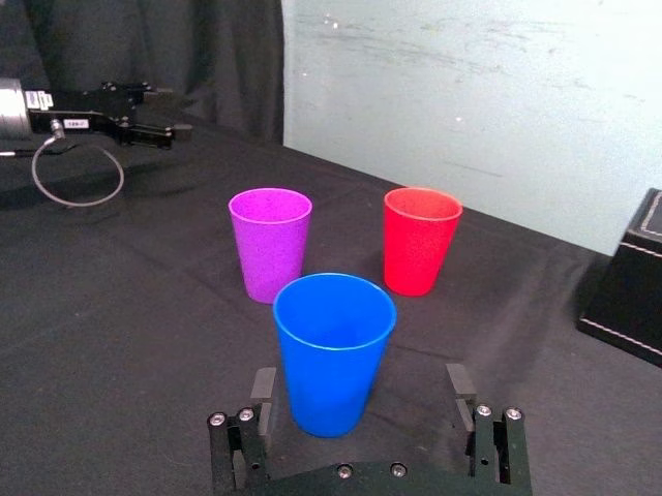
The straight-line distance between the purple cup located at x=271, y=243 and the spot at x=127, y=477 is 16.6 centimetres.
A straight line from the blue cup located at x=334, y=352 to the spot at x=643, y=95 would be 68.3 centimetres long.
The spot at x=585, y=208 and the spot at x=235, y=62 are 79.3 centimetres apart.
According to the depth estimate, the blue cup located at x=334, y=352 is 18.8 centimetres from the camera.
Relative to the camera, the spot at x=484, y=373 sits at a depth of 29.1 centimetres.
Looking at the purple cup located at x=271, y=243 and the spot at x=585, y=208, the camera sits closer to the purple cup located at x=271, y=243.
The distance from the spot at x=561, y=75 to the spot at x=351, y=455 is 69.0 centimetres.
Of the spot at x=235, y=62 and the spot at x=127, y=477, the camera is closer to the spot at x=127, y=477.
